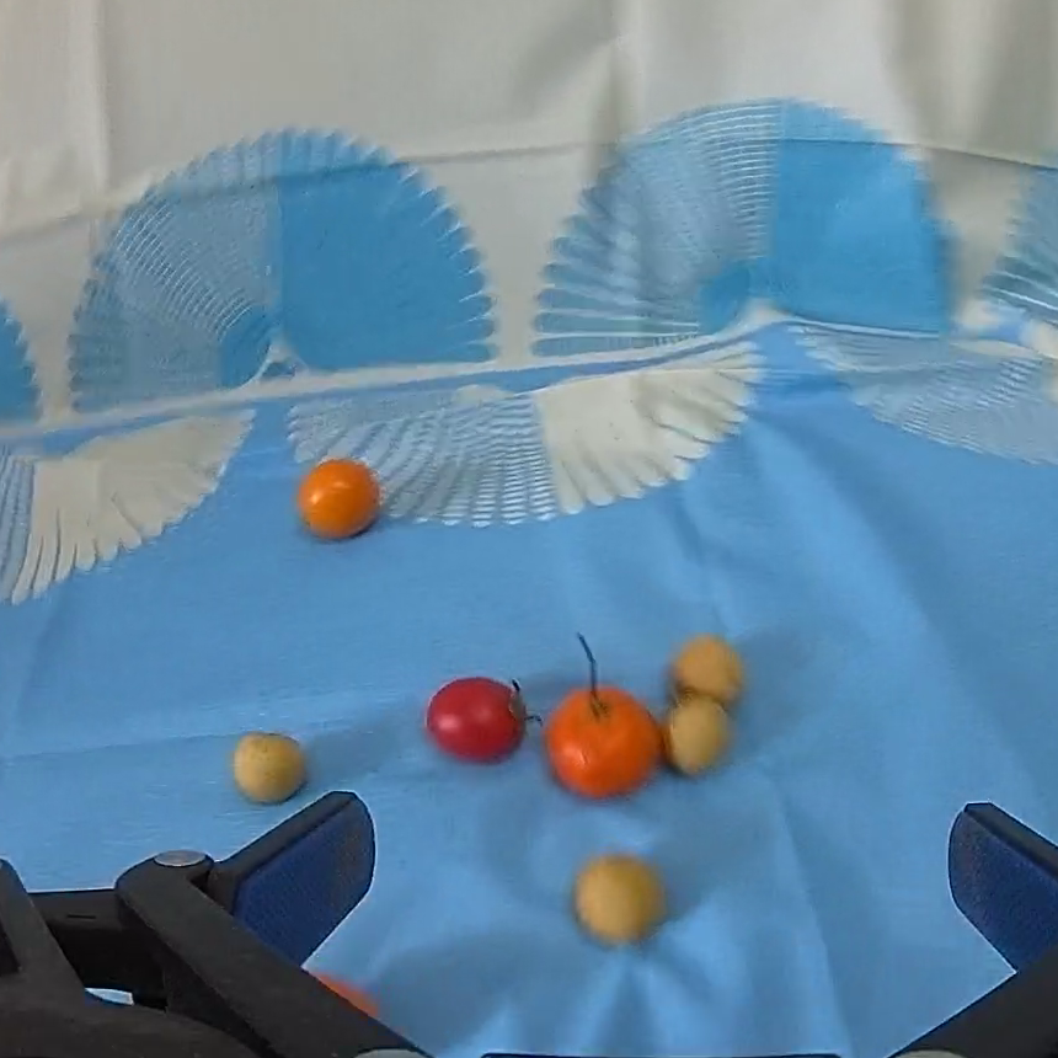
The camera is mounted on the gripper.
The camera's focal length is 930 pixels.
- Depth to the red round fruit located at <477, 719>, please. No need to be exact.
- Approx. 31 centimeters.
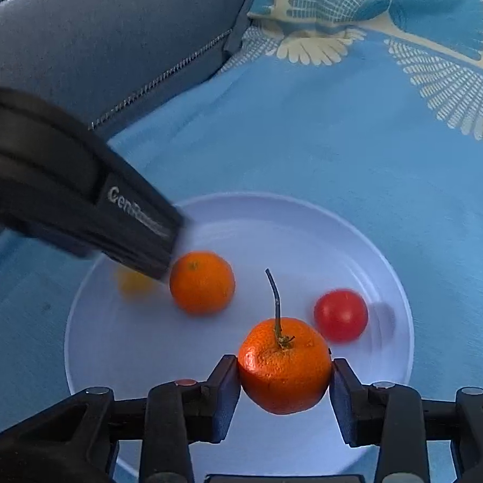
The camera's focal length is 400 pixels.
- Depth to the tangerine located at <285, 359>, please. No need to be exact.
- Approx. 12 centimeters.
